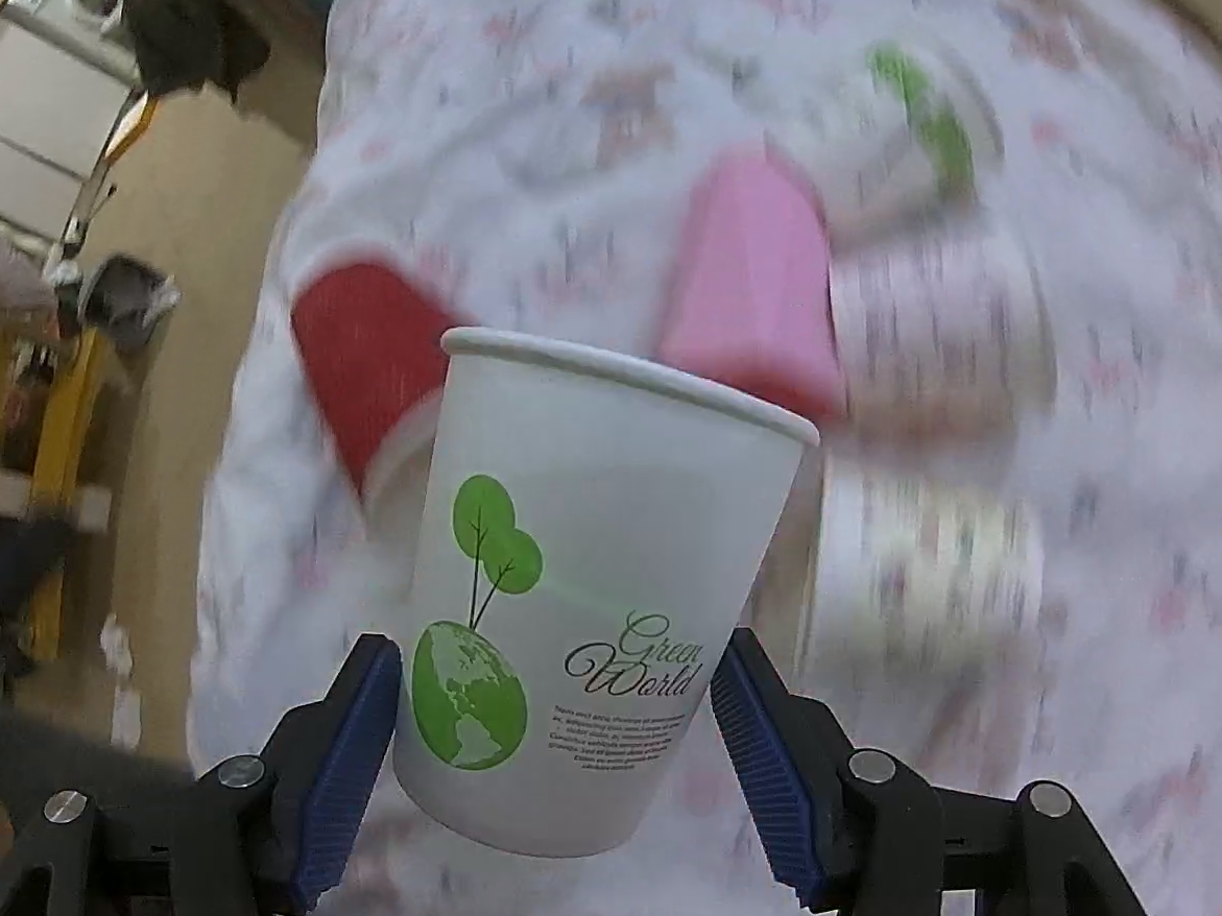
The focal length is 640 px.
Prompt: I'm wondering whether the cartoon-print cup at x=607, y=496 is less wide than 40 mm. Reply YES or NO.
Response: NO

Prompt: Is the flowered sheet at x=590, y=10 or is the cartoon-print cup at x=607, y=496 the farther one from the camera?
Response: the flowered sheet

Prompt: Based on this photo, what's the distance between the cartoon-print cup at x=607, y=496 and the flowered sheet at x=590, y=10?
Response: 357 mm

